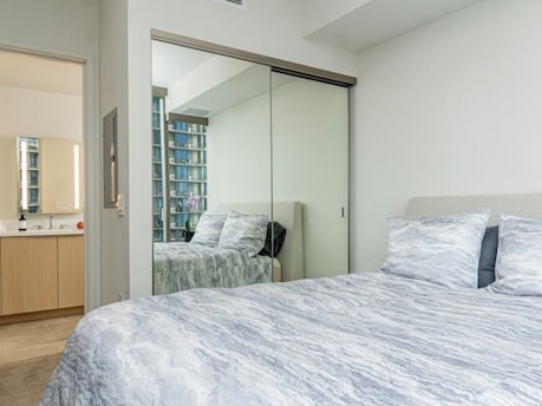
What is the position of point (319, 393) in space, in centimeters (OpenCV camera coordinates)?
(10, 38, 82)

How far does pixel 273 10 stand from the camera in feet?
9.89

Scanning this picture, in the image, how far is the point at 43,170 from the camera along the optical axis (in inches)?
188

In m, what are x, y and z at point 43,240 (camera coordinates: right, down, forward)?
(-2.36, 0.39, 4.30)

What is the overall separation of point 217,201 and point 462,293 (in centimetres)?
163

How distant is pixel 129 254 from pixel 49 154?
3064 mm

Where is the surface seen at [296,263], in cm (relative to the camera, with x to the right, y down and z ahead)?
(20, 47, 318)

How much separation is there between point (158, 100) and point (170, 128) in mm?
180

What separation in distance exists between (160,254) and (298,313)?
1.31m

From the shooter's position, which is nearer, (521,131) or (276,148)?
(521,131)

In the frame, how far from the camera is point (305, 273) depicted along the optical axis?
3.24 metres

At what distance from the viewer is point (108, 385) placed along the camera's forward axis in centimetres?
103

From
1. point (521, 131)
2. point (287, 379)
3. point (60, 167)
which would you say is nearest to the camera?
point (287, 379)

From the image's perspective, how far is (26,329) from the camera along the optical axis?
3.95 metres

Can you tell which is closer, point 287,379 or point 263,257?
point 287,379

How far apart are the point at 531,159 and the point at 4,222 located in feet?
16.4

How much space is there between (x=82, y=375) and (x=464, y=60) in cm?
272

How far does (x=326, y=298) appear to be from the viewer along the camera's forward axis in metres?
1.75

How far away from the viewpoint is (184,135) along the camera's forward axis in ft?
8.96

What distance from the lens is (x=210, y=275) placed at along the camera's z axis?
2794mm

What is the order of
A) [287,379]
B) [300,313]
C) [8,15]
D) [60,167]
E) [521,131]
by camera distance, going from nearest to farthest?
1. [287,379]
2. [300,313]
3. [521,131]
4. [8,15]
5. [60,167]

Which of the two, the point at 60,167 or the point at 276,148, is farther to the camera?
the point at 60,167

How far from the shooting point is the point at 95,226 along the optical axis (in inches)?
123
